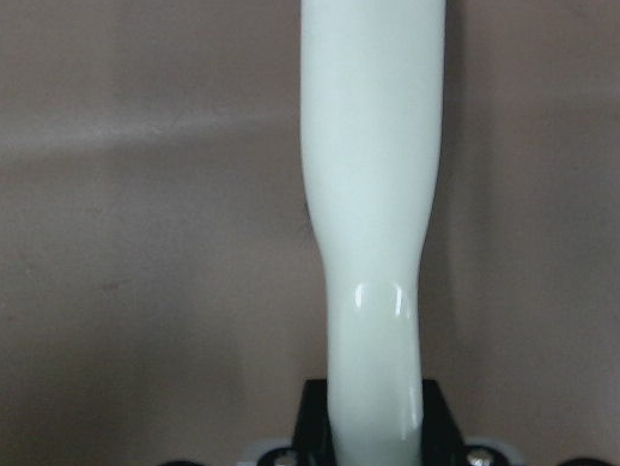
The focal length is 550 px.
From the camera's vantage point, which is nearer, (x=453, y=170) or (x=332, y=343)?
(x=332, y=343)

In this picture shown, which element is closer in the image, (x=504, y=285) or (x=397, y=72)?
(x=397, y=72)

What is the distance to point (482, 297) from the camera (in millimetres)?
210

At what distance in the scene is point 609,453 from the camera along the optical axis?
21.2cm

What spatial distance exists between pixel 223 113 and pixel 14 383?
0.408 feet

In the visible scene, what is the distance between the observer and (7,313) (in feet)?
0.681

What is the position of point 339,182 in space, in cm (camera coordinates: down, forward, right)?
(-1.3, 14.3, 0.8)

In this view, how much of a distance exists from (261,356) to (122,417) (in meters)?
0.055

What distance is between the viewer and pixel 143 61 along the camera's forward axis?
0.680 ft

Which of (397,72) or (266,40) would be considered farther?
(266,40)

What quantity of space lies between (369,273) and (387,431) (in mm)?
38

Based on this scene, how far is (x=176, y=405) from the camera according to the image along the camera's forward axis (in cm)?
20.9

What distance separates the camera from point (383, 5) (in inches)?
5.48

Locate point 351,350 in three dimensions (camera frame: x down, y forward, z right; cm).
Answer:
(2.9, 13.7, 1.0)

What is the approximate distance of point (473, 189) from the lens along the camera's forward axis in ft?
0.687

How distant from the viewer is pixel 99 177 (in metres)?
0.207

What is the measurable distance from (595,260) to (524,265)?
0.028 m

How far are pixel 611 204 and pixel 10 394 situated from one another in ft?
0.775

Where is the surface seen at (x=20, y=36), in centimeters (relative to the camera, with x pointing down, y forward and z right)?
(-7.2, 20.7, -10.6)

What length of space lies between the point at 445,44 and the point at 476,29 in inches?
0.53

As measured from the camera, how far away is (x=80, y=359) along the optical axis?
208mm
